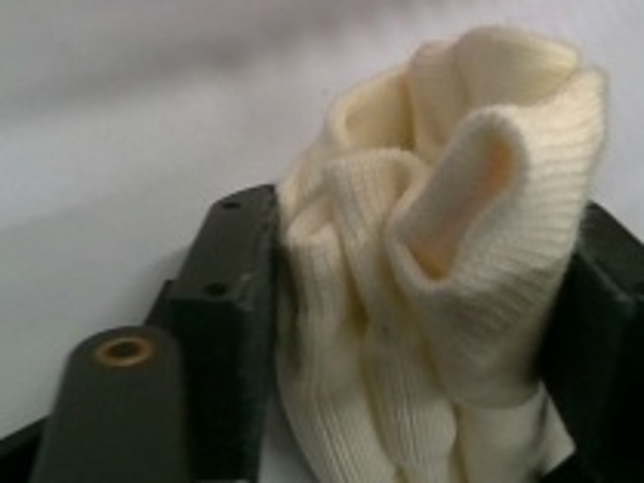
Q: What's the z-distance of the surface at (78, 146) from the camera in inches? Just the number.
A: 3.9
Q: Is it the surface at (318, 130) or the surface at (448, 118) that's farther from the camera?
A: surface at (318, 130)
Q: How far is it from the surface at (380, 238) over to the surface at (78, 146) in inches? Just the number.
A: 1.9
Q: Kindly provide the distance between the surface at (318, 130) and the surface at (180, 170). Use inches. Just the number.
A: 1.3
